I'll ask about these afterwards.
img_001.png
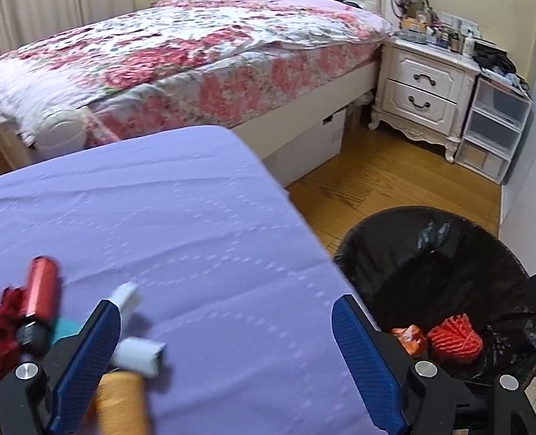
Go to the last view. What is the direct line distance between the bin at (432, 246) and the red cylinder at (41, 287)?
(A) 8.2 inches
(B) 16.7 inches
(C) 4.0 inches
(B)
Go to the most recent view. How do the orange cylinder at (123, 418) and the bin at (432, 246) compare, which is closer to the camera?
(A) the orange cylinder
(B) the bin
(A)
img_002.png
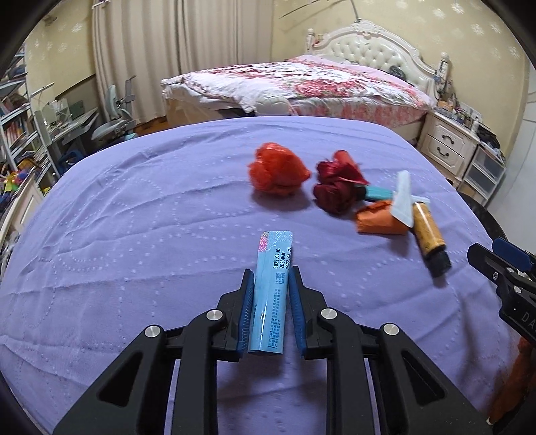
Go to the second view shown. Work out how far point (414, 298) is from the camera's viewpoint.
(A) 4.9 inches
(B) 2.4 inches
(A)
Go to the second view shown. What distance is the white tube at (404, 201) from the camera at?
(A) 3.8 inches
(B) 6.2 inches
(B)
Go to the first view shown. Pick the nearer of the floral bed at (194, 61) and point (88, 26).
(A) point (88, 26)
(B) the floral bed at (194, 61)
(B)
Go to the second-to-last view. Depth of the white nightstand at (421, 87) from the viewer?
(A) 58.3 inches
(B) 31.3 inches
(A)
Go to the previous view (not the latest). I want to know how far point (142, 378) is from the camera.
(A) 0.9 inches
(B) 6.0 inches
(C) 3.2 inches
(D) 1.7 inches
(B)
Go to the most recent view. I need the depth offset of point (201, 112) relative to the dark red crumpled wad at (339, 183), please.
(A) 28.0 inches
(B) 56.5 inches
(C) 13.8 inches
(A)
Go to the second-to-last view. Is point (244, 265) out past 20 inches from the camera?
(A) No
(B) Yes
(A)
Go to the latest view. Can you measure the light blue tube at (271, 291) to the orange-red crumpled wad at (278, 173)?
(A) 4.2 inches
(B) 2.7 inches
(A)
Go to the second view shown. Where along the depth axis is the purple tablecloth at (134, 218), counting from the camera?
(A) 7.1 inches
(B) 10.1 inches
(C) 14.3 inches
(A)
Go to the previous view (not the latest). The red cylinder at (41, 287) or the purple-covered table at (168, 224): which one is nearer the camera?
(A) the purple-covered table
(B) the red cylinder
(B)
